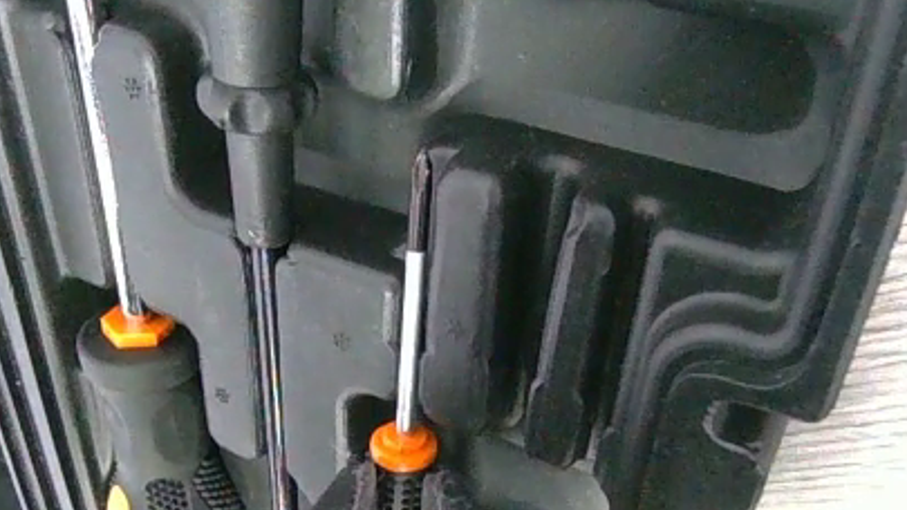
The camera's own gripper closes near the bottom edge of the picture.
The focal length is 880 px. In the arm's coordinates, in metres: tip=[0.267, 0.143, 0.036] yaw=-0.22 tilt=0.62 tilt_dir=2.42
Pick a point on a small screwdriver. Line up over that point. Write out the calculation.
Small screwdriver: pixel (401, 446)
Spot straight below the gripper: (398, 488)
Gap right in the picture ≈ 0.001 m
Gap up in the picture ≈ 0.009 m
Picture right, in the arm's axes = (cos(yaw), sin(yaw)) = (cos(-0.22), sin(-0.22)) = (0.976, -0.218)
Picture up, in the arm's axes = (-sin(yaw), cos(yaw)) = (0.218, 0.976)
Move = gap right × picture right + gap up × picture up = 0.001 × (0.976, -0.218) + 0.009 × (0.218, 0.976) = (0.003, 0.009) m
Target = tip + move = (0.267, 0.143) + (0.003, 0.009) = (0.270, 0.152) m
Distance to move = √(0.003² + 0.009²) = 0.009 m
Lined up already (within 0.02 m)? 0.009 < 0.02, so yes
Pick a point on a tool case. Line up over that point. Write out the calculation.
Tool case: pixel (664, 54)
Spot straight below the gripper: (398, 488)
Gap right in the picture ≈ 0.030 m
Gap up in the picture ≈ 0.072 m
Picture right, in the arm's axes = (cos(yaw), sin(yaw)) = (cos(-0.22), sin(-0.22)) = (0.976, -0.218)
Picture up, in the arm's axes = (-sin(yaw), cos(yaw)) = (0.218, 0.976)
Move = gap right × picture right + gap up × picture up = 0.030 × (0.976, -0.218) + 0.072 × (0.218, 0.976) = (0.045, 0.064) m
Target = tip + move = (0.267, 0.143) + (0.045, 0.064) = (0.312, 0.207) m
Distance to move = √(0.045² + 0.064²) = 0.078 m
Lined up already (within 0.02 m)? 0.078 ≥ 0.02, so no
